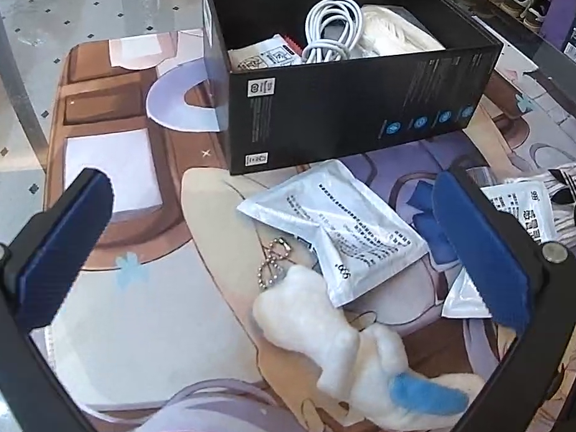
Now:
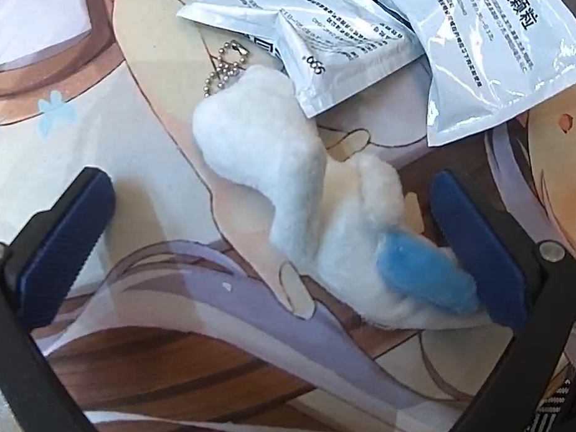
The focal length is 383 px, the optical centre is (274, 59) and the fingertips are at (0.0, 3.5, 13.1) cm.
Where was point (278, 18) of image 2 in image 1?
[318, 230]
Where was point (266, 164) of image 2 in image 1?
[313, 340]
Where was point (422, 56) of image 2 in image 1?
[423, 257]
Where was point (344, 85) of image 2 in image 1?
[362, 285]
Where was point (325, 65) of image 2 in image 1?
[351, 271]
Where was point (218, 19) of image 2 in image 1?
[271, 220]
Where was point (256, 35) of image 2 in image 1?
[299, 235]
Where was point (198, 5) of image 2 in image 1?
[256, 206]
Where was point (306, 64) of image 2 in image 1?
[337, 270]
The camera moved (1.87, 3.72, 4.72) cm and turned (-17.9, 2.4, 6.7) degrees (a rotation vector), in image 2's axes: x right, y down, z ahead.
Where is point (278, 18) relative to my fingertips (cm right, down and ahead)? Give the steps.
Same point in image 1: (318, 230)
Lens distortion: too large to triangulate
Depth by eye: about 13.5 cm
Right of the camera = (x - centre x) * depth / focal length = (278 - 274) * 13.5 / 383 = 0.1 cm
Down from the camera = (y - centre y) * depth / focal length = (18 - 59) * 13.5 / 383 = -1.4 cm
Offset = (right, down, depth) - fingertips = (0.1, -1.4, 13.5) - (0.0, 3.5, 13.1) = (0.1, -4.9, 0.4) cm
Between the fingers? no
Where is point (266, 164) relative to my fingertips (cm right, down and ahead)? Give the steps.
Same point in image 1: (313, 340)
Lens distortion: too large to triangulate
Depth by eye: about 10.0 cm
Right of the camera = (x - centre x) * depth / focal length = (266 - 274) * 10.0 / 383 = -0.2 cm
Down from the camera = (y - centre y) * depth / focal length = (164 - 59) * 10.0 / 383 = 2.7 cm
Offset = (right, down, depth) - fingertips = (-0.2, 2.7, 10.0) - (0.0, 3.5, 13.1) = (-0.2, -0.8, -3.1) cm
Between the fingers? maybe
